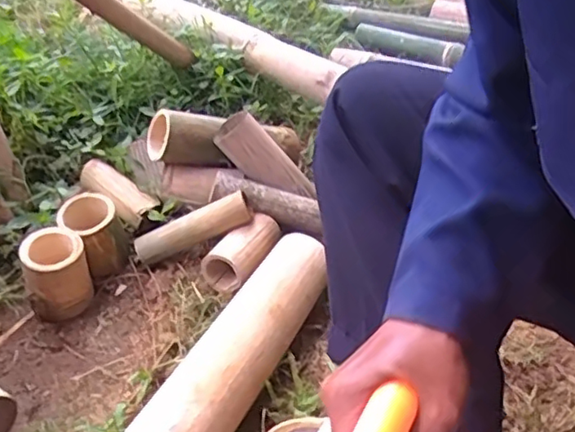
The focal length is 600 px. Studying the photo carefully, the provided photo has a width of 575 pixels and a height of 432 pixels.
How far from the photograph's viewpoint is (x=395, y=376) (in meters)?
0.353

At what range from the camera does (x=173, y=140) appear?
2.873ft

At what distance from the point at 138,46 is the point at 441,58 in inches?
23.55

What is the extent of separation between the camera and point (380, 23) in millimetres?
1283

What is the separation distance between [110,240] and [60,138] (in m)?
0.208

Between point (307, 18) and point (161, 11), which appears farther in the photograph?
point (307, 18)

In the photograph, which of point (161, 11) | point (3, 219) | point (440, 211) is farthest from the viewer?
point (161, 11)

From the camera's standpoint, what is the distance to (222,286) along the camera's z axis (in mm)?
815

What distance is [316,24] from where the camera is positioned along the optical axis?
1282 millimetres

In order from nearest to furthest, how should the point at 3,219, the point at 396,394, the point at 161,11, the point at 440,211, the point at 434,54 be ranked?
the point at 396,394 < the point at 440,211 < the point at 3,219 < the point at 161,11 < the point at 434,54

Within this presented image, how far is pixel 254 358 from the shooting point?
655 millimetres

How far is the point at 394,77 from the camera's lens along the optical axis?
55.4 centimetres

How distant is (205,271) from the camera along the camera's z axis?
80.5 centimetres

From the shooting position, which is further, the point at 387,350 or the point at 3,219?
the point at 3,219

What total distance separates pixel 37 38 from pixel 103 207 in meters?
0.523

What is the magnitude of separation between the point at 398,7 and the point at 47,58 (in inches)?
31.05

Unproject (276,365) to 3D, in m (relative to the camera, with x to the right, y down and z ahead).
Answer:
(-0.013, 0.170, 0.684)

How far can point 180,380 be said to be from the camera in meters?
0.622

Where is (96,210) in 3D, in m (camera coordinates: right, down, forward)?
(-0.267, -0.008, 0.833)

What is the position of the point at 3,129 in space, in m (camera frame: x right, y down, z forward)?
(-0.435, -0.132, 0.910)

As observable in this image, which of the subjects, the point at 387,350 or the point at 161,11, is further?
the point at 161,11

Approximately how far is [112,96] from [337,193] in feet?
1.957

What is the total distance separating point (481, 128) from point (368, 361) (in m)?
0.172
